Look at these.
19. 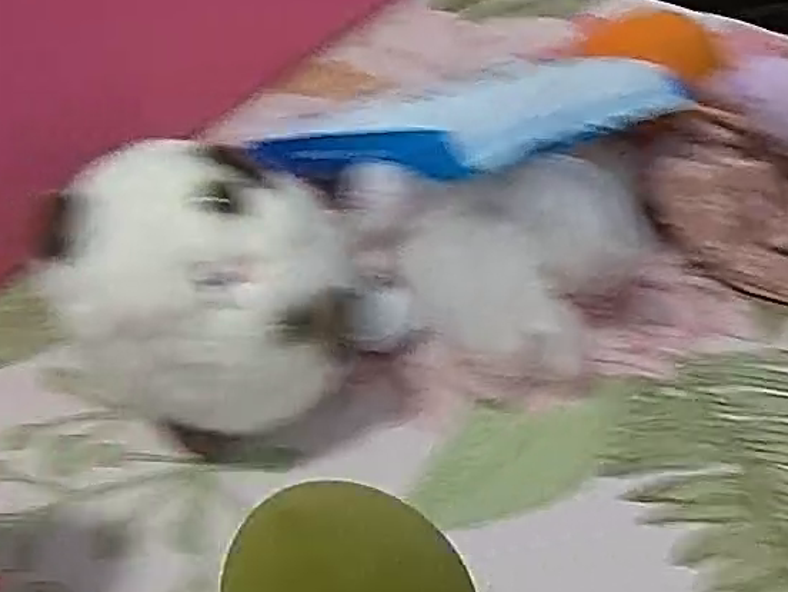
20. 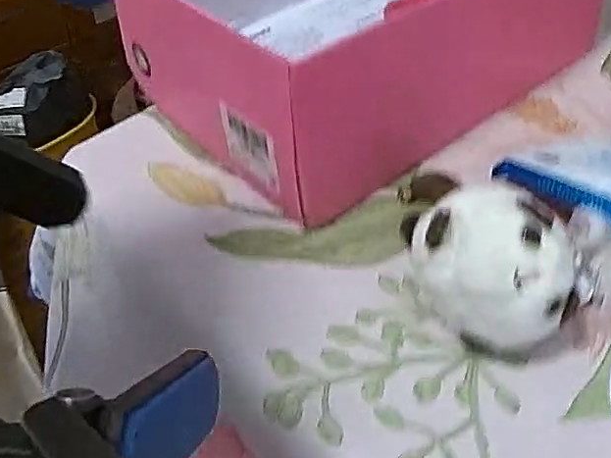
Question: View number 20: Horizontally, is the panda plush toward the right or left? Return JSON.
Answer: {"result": "right"}

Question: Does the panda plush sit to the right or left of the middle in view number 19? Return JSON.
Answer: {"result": "left"}

